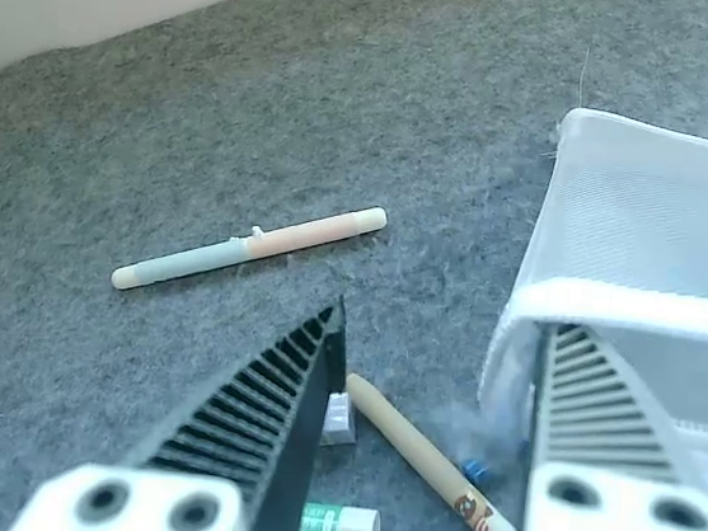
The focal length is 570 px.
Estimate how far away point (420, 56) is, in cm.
37.4
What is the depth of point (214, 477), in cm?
8.3
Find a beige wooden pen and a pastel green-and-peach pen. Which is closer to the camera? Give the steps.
Beige wooden pen: at (407, 442), depth: about 21.9 cm
Pastel green-and-peach pen: at (251, 248), depth: about 29.0 cm
Depths: 21.9 < 29.0
Answer: beige wooden pen
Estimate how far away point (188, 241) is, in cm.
31.0
